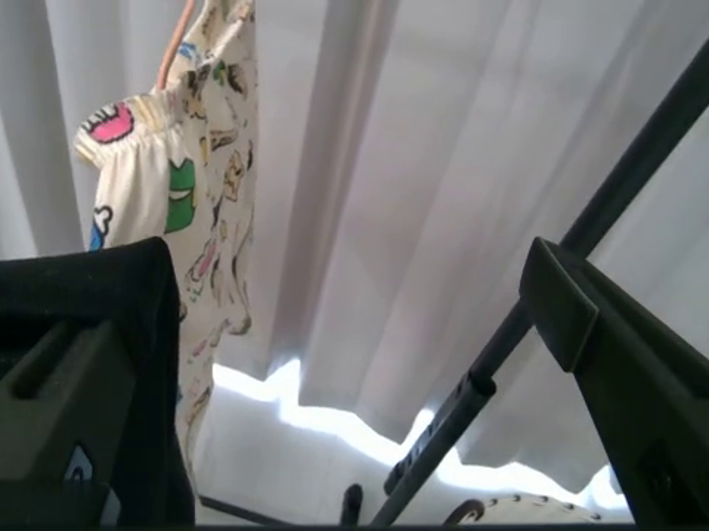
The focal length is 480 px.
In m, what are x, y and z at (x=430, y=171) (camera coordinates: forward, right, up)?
(0.846, 0.130, 0.162)

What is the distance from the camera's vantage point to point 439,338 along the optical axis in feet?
3.646

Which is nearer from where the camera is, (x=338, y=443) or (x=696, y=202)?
(x=696, y=202)

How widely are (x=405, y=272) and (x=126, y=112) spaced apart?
29.70 inches

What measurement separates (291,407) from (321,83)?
78.0 cm

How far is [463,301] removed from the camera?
103.7 cm

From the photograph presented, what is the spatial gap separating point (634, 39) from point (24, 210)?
46.84 inches

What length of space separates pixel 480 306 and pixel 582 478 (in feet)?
1.775

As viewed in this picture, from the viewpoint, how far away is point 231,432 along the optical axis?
1.101m

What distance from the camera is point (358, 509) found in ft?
3.489

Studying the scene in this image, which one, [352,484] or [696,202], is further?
[352,484]

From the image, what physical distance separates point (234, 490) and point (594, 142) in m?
0.963

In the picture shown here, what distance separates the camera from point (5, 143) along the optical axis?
0.901 meters

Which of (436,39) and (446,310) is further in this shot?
(446,310)

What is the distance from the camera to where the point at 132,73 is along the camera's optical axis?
2.543ft

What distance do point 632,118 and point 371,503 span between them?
0.905 metres

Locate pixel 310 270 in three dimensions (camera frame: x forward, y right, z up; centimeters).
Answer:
(102.6, -9.5, -1.1)

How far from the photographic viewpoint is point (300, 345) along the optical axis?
3.800ft

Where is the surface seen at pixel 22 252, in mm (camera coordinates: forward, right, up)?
(1093, -808, 31)

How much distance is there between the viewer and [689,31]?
2.158 ft

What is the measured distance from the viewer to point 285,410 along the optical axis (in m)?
1.172
